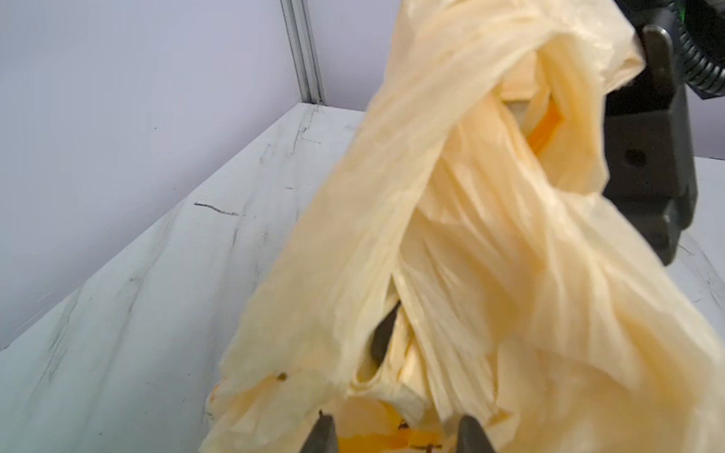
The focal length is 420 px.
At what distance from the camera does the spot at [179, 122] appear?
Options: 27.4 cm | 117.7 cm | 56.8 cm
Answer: 56.8 cm
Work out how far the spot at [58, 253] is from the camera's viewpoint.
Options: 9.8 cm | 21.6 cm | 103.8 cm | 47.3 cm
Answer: 47.3 cm
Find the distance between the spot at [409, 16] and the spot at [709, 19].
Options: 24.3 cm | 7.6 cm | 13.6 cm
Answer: 13.6 cm
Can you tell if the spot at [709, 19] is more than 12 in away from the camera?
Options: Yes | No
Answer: No
